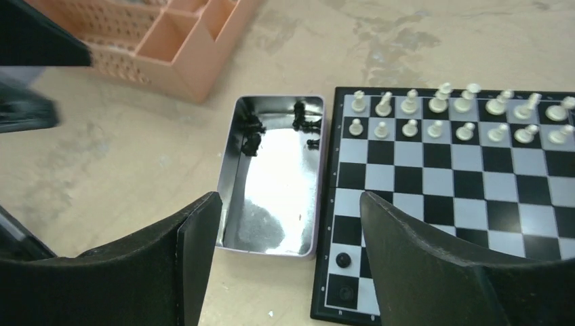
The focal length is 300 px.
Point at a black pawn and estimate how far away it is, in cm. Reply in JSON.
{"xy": [342, 258], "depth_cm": 31.1}
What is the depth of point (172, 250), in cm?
8.8
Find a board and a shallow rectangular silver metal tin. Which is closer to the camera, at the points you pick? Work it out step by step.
Board: at (487, 189), depth ≈ 31.4 cm
Shallow rectangular silver metal tin: at (268, 183), depth ≈ 37.5 cm
Depths: 31.4 < 37.5
Closer to the camera: board
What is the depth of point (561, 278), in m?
0.04
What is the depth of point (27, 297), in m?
0.04
